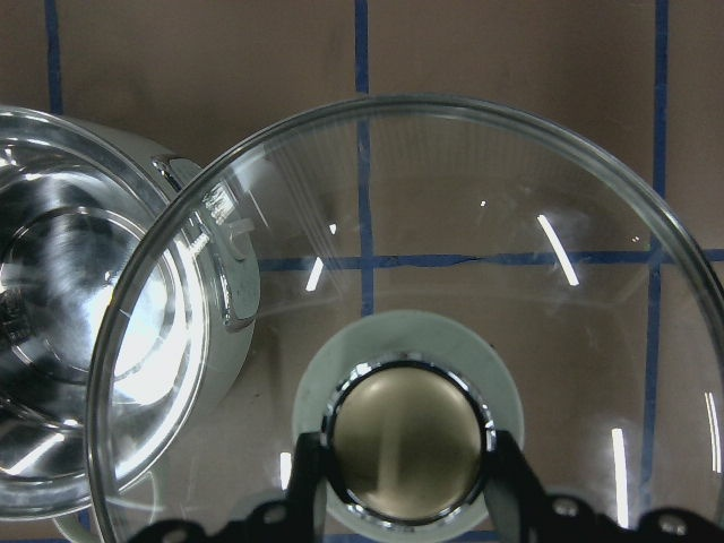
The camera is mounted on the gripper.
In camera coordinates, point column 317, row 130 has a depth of 20.5 centimeters.
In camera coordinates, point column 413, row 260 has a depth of 41.8 centimeters.
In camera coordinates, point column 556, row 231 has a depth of 41.2 centimeters.
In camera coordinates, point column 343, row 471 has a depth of 14.2 centimeters.
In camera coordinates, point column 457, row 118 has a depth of 19.6 centimeters.
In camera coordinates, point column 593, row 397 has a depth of 43.4 centimeters.
